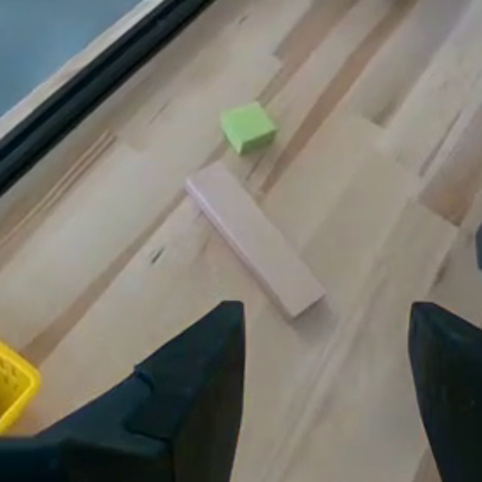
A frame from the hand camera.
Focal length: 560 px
Can I get the width of the small green cube?
Answer:
The physical width of the small green cube comes out to 0.036 m.
Can you tell how far the small green cube is from the camera?
Answer:
The camera's distance to the small green cube comes out to 0.422 m.
